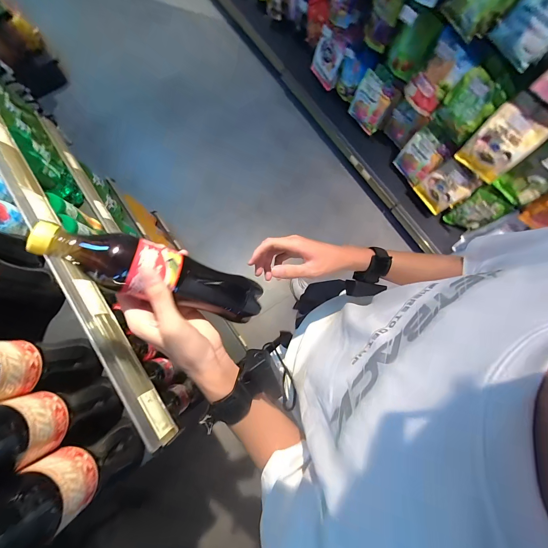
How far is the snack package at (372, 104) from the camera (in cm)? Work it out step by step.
Endpoints: (388, 72), (358, 125)
True size ≈ 33.9 cm
Size in pixels = √((388 − 358)² + (125 − 72)²) = 61 px
Focal length ≈ 270 px
Distance from the camera = focal length × true size / size in pixels = 270 × 33.9 / 61 = 150.0 cm
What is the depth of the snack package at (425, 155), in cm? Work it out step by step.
Endpoints: (399, 171), (440, 135)
True size ≈ 28.8 cm
Size in pixels = √((440 − 399)² + (171 − 135)²) = 55 px
Distance from the camera = focal length × true size / size in pixels = 270 × 28.8 / 55 = 141.4 cm
